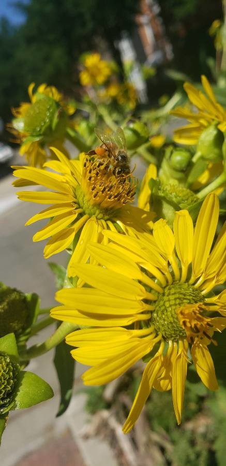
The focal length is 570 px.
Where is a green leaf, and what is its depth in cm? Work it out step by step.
Pixel: (64, 374)
Edges: (63, 341), (65, 410)
Span in pixels = sqrt((65 - 63)^2 + (410 - 341)^2) = 69 px
True span: about 2.9 cm
Distance = focal length * true span / span in pixels = 570 * 2.9 / 69 = 24.0 cm
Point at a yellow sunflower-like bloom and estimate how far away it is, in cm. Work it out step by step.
Pixel: (80, 204)
Edges: (14, 184), (150, 220)
Span in pixels = sqrt((150 - 14)^2 + (220 - 184)^2) = 141 px
True span: about 5.7 cm
Distance = focal length * true span / span in pixels = 570 * 5.7 / 141 = 23.0 cm
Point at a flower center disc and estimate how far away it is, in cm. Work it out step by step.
Pixel: (170, 307)
Edges: (162, 334), (185, 283)
Span in pixels = sqrt((185 - 162)^2 + (334 - 283)^2) = 56 px
True span: about 2.1 cm
Distance = focal length * true span / span in pixels = 570 * 2.1 / 56 = 21.4 cm
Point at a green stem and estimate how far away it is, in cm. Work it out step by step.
Pixel: (49, 341)
Edges: (22, 359), (75, 324)
Span in pixels = sqrt((75 - 22)^2 + (359 - 324)^2) = 64 px
True span: about 2.4 cm
Distance = focal length * true span / span in pixels = 570 * 2.4 / 64 = 21.4 cm
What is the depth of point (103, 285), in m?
0.19
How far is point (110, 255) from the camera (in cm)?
19.7
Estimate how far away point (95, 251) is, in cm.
19.5
